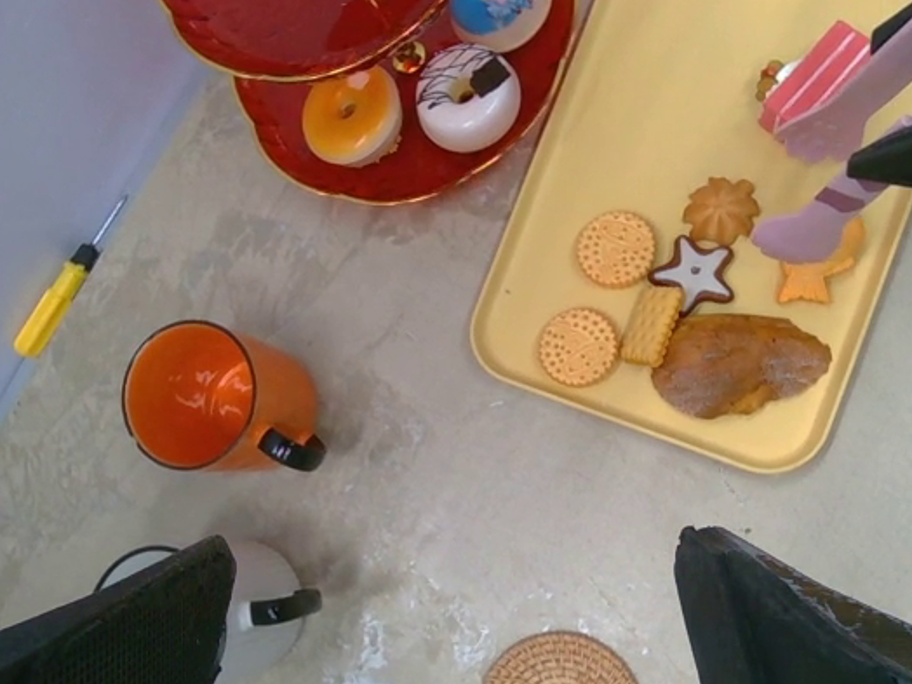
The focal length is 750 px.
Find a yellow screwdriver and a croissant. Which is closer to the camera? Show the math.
Yellow screwdriver: pixel (67, 295), depth ≈ 55.9 cm
Croissant: pixel (740, 361), depth ≈ 42.1 cm
Compare the depths: 42.1 < 55.9
Closer: croissant
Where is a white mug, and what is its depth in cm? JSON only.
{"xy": [253, 604], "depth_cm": 40.6}
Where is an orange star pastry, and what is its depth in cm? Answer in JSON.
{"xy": [822, 274], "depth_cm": 42.9}
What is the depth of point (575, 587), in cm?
45.2
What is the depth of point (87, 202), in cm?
55.5
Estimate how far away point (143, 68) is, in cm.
53.6
